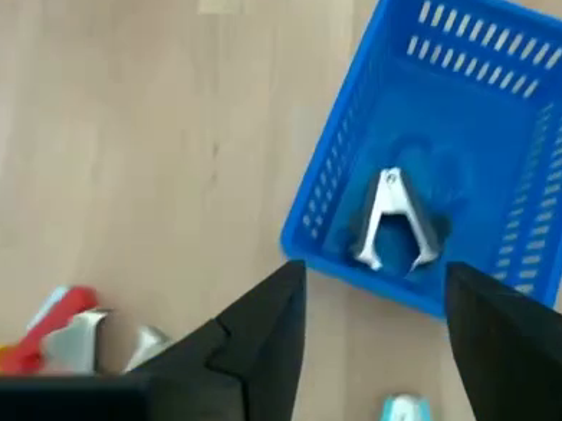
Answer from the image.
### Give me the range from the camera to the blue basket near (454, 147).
251 mm or so.

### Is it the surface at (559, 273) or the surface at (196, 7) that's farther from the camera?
The more distant is the surface at (196, 7).

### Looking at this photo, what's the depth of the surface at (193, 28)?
Maybe 282 mm.

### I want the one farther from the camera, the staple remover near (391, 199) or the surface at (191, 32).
That would be the surface at (191, 32).

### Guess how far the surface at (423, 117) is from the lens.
Somewhere near 257 mm.

